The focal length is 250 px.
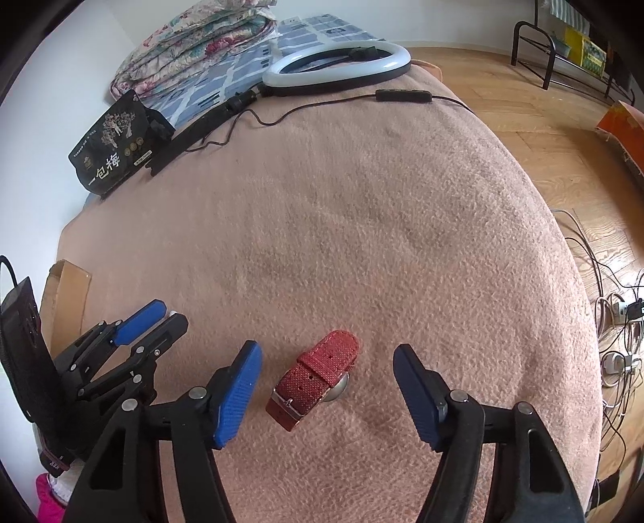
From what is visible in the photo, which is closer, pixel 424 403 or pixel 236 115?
pixel 424 403

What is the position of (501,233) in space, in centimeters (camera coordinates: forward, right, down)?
(15.2, 13.6, -3.5)

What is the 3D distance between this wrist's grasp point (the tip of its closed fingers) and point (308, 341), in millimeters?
35

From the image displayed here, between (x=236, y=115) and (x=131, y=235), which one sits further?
(x=236, y=115)

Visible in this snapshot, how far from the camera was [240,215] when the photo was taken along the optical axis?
21.9 centimetres

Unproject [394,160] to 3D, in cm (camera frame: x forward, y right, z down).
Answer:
(19.8, 6.3, -10.7)

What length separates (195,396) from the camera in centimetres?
7.1

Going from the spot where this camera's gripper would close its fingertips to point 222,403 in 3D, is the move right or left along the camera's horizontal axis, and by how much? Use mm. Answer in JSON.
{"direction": "left", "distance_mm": 35}

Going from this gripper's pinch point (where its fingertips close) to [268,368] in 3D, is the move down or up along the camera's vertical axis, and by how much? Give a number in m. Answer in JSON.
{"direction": "down", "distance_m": 0.026}

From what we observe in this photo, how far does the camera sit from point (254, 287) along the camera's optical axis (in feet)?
0.615

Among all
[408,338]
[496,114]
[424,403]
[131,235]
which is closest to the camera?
[424,403]

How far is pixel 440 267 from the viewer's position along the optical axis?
15.6cm

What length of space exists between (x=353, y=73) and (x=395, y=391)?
357 millimetres

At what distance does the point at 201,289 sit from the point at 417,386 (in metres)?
0.189

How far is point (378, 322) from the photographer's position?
155 millimetres

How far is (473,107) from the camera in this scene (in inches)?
25.09

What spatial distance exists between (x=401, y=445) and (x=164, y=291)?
9.76 inches

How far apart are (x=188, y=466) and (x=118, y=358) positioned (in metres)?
0.265

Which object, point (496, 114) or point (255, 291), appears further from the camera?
point (496, 114)

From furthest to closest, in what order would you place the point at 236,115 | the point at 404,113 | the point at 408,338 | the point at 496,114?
the point at 496,114, the point at 236,115, the point at 404,113, the point at 408,338

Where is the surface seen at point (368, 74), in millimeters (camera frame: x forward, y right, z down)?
(241, 59, -274)

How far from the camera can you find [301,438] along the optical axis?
0.140 metres

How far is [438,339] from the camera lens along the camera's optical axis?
14.2 centimetres

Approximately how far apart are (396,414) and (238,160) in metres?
0.295

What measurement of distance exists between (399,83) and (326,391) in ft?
1.203

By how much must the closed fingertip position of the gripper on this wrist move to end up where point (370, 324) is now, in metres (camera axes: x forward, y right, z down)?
(0.027, 0.029, -0.008)

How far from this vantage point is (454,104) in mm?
216
